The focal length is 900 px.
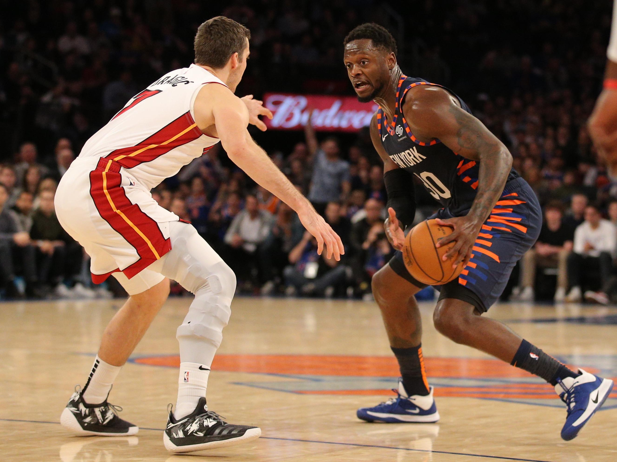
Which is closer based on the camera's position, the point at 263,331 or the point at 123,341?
the point at 123,341

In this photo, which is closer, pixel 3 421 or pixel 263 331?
pixel 3 421

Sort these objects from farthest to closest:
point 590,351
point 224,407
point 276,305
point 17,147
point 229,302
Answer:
point 17,147
point 276,305
point 590,351
point 224,407
point 229,302

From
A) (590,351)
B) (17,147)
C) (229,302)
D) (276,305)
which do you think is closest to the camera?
(229,302)

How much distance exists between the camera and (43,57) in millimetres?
17115

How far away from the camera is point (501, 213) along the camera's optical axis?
14.8 feet

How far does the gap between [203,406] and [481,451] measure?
3.90ft

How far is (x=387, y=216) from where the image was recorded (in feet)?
15.7

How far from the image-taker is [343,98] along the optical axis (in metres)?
18.9

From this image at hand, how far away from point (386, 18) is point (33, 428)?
1776 cm

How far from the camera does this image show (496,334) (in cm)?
425

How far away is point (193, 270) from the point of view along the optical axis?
398cm

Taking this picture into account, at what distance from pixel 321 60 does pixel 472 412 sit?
1539 centimetres

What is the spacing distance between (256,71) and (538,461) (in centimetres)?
1508

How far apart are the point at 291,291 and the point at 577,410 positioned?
1100 centimetres

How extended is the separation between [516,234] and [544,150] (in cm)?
1342

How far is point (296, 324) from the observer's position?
962 centimetres

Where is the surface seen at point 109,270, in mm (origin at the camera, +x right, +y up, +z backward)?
(-912, -180, -4131)

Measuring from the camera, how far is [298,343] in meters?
7.86

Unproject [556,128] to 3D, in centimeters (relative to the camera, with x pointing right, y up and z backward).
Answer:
(515, 213, -1878)

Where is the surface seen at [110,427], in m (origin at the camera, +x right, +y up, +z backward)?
(-0.91, -0.91, -4.18)

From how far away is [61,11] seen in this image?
18.0 meters

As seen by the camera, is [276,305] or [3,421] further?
[276,305]
